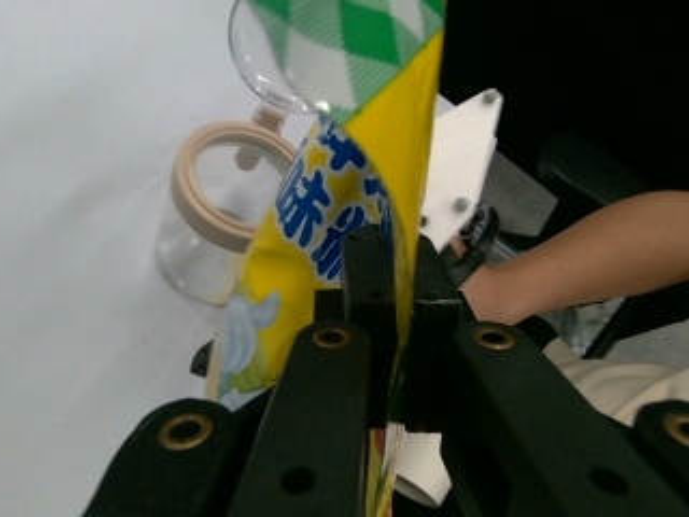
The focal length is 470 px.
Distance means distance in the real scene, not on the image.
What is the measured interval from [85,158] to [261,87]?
0.474 feet

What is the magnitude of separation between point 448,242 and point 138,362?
195mm

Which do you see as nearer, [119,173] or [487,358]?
[487,358]

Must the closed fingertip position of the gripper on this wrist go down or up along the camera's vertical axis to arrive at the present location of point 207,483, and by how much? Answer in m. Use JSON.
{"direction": "down", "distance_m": 0.023}

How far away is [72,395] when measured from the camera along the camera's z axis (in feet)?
0.824

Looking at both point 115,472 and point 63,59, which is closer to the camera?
point 115,472

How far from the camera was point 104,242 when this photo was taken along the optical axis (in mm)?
298

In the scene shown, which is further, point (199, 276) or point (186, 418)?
point (199, 276)

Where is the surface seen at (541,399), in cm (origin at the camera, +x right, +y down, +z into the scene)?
(2.6, 1.8, 6.1)

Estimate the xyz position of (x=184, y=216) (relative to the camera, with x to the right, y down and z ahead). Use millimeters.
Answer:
(-84, -22, 243)

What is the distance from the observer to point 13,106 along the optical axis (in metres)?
0.312

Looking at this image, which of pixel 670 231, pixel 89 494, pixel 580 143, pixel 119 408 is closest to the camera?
pixel 89 494

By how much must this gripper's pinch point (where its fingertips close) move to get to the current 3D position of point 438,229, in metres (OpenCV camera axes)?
(0.031, -0.014, 0.083)

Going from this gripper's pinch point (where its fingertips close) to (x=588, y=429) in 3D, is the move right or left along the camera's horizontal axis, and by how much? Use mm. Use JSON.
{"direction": "right", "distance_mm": 21}

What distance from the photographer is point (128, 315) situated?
0.284m

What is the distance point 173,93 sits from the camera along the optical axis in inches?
14.88

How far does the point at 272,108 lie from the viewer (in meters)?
0.276

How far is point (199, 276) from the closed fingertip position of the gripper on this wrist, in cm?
23.1

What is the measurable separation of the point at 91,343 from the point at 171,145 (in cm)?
16.2

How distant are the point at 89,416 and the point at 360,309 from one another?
0.233 meters

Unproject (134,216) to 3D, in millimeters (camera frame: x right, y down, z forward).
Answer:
(-143, -29, 315)

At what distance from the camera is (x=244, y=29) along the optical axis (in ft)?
0.794

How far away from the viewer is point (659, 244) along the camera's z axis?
37.6 centimetres

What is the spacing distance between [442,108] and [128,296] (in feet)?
1.292

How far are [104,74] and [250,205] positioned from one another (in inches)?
6.00

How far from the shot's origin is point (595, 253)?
370 mm

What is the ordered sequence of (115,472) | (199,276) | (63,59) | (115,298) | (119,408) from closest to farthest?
(115,472), (119,408), (115,298), (199,276), (63,59)
